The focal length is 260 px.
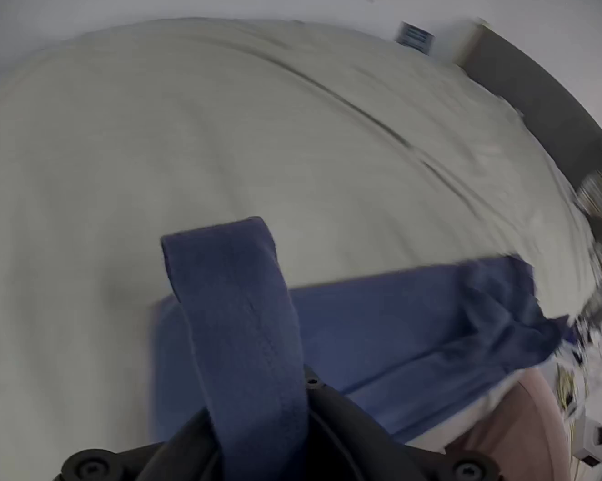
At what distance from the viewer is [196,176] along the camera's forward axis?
0.253 metres

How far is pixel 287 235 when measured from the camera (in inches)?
9.79

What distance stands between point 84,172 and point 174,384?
0.251 m

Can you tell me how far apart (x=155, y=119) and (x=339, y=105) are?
28.4 cm

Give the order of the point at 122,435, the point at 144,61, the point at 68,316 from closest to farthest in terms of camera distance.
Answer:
the point at 122,435 < the point at 68,316 < the point at 144,61

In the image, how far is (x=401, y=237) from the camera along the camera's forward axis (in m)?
0.292

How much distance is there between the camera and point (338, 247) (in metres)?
0.259

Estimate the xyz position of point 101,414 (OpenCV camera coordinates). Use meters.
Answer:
(-0.152, 0.135, 0.128)

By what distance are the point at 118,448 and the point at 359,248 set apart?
0.288 m

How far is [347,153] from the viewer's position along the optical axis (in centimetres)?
33.4

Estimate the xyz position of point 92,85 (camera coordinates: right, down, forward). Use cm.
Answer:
(-35.2, -27.9, 29.8)

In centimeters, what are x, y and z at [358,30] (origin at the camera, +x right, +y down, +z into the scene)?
(25.9, -88.5, 84.8)

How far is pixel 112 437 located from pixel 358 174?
14.77 inches

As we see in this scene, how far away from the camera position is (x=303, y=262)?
0.788 ft

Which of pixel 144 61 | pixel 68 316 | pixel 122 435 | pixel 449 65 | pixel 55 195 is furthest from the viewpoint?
pixel 449 65

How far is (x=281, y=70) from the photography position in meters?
0.413

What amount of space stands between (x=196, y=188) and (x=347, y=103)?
303 millimetres

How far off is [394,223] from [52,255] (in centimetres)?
37.3

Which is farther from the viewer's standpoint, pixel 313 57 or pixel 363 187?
pixel 313 57

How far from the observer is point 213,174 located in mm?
260

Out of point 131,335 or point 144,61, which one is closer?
point 131,335

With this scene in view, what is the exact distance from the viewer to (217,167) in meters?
0.265

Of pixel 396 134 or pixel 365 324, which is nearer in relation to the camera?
pixel 365 324
